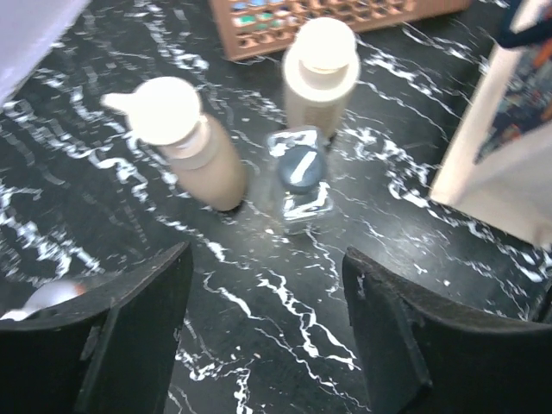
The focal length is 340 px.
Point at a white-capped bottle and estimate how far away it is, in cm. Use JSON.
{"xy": [321, 69], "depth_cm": 27.8}
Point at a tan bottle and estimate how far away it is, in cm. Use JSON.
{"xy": [166, 116], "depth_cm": 22.3}
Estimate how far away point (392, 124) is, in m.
0.42
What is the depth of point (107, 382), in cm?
7.2
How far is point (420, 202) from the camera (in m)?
0.41
